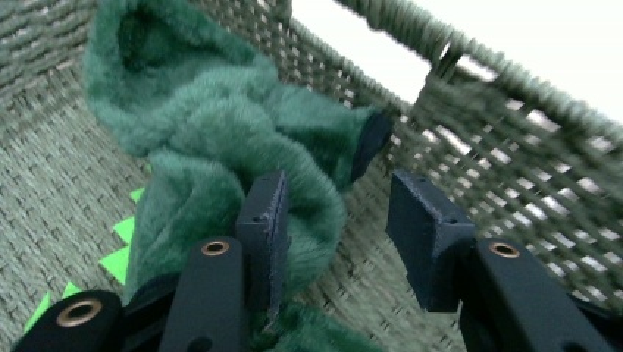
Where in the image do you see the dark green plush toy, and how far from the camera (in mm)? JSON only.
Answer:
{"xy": [222, 154], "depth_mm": 101}

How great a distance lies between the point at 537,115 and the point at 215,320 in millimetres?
106

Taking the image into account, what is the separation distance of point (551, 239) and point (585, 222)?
20 millimetres

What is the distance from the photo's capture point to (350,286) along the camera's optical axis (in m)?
0.179

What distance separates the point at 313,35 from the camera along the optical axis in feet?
0.529

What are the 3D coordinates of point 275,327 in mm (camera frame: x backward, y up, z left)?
(-161, -77, 18)

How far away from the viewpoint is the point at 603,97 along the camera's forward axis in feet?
0.765

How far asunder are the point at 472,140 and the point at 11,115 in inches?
12.02

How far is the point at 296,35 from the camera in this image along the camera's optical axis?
0.169 metres

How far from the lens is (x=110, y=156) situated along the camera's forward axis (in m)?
0.218

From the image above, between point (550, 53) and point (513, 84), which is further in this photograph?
point (550, 53)

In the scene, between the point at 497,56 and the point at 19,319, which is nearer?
the point at 497,56

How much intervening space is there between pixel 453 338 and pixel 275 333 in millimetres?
94

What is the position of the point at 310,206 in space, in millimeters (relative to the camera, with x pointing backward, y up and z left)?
(-121, -11, 0)

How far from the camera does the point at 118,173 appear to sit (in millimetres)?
212

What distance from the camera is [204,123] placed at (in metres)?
0.098

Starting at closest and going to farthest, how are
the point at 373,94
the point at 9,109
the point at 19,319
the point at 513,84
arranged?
the point at 513,84 → the point at 373,94 → the point at 19,319 → the point at 9,109

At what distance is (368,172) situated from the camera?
0.204 m
